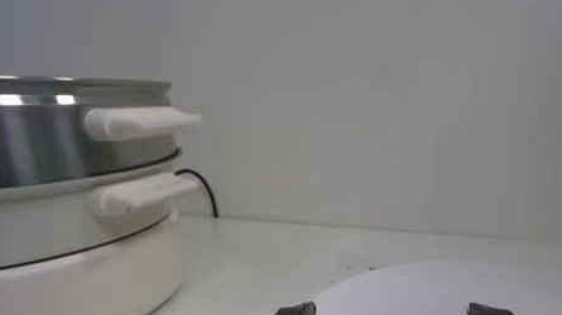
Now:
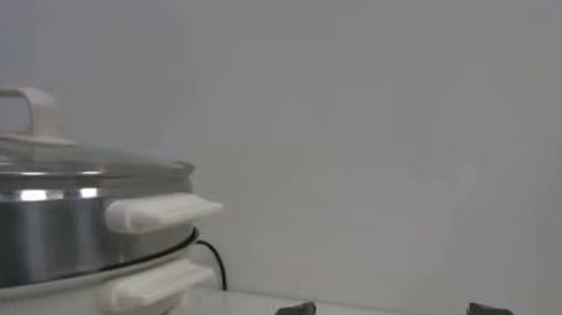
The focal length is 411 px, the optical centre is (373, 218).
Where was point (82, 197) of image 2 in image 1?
[59, 103]
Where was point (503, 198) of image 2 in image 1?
[482, 112]
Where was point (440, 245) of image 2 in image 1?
[422, 162]
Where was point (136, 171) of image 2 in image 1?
[110, 80]
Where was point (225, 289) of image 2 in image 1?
[216, 216]
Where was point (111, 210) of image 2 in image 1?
[90, 117]
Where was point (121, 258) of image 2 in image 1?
[107, 166]
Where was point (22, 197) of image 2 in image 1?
[0, 101]
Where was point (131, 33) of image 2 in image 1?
out of view
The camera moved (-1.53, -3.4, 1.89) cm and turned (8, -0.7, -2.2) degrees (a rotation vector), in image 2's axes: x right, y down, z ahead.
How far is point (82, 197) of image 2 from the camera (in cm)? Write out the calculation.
Same point in image 1: (59, 103)
Lens distortion: small
With the camera's turn undone = (59, 103) rotated by (-8, 0.7, 2.2) degrees = (80, 152)
Shift in y = 152 − 197 = -45 px
Pixels from centre = 152 − 218 = -66 px
Depth = (focal length × move down − pixels from centre × move ahead) ÷ shift = (411 × (-3.4) − (-66) × 1.89) ÷ (-45) = (-1397.4 − (-124.74)) ÷ (-45) = -1272.66 ÷ (-45) = 28.3 cm
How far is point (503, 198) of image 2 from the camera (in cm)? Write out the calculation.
Same point in image 1: (482, 112)
Lens distortion: small
With the camera's turn undone = (482, 112) rotated by (-8, 0.7, 2.2) degrees = (487, 175)
Shift in y = 175 − 198 = -23 px
Pixels from centre = 175 − 218 = -43 px
Depth = (focal length × move down − pixels from centre × move ahead) ÷ shift = (411 × (-3.4) − (-43) × 1.89) ÷ (-23) = (-1397.4 − (-81.27)) ÷ (-23) = -1316.13 ÷ (-23) = 57.2 cm
